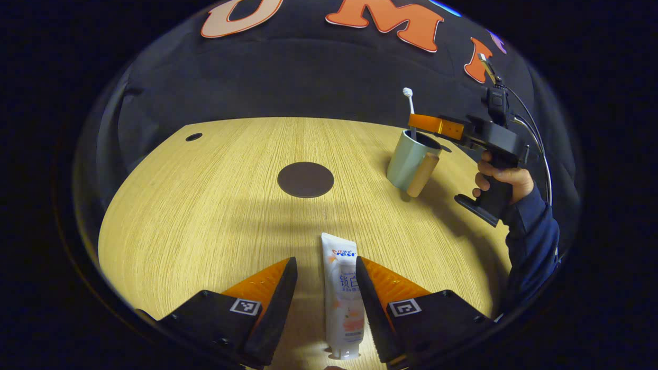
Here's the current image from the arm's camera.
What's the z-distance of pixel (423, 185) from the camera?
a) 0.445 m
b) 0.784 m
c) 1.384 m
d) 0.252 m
d
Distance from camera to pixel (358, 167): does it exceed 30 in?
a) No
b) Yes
a
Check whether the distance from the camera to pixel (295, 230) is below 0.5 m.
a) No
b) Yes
b
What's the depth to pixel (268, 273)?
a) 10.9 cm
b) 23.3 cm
a
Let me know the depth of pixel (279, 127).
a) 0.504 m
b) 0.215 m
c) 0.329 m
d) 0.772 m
a
